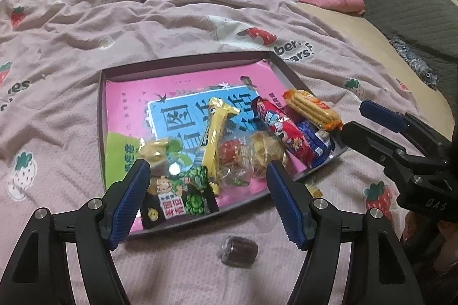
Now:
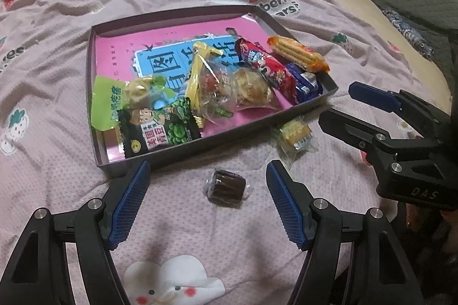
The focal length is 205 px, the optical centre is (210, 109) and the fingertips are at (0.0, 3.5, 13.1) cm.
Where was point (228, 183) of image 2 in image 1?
[242, 251]
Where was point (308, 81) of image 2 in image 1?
[322, 141]
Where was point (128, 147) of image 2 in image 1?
[145, 214]
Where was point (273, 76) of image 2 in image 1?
[289, 143]
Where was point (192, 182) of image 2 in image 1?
[206, 245]
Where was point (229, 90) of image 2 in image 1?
[247, 162]
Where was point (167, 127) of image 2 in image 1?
[184, 198]
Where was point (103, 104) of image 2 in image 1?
[117, 165]
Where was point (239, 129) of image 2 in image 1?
[254, 199]
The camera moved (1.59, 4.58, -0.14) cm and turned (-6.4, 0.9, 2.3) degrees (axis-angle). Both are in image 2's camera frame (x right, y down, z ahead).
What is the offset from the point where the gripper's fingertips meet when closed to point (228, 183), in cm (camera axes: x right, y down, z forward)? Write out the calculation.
Match in image 1: (242, 251)
Lens distortion: too large to triangulate
Depth by eye ≈ 16.6 cm
Right of the camera ≈ 1.6 cm
Down from the camera ≈ 6.4 cm
From the fingertips = (right, down, depth) - fingertips = (1.6, 6.4, 16.6) - (0.0, 3.5, 13.1) = (1.6, 2.9, 3.5) cm
Would the fingertips close on that exact spot? no
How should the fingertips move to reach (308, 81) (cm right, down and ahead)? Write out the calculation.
Match in image 1: (322, 141)
Lens distortion: too large to triangulate
Depth by eye ≈ 24.3 cm
Right of the camera ≈ 12.9 cm
Down from the camera ≈ -3.7 cm
From the fingertips = (right, down, depth) - fingertips = (12.9, -3.7, 24.3) - (0.0, 3.5, 13.1) = (12.9, -7.2, 11.2) cm
Would the fingertips close on that exact spot? no
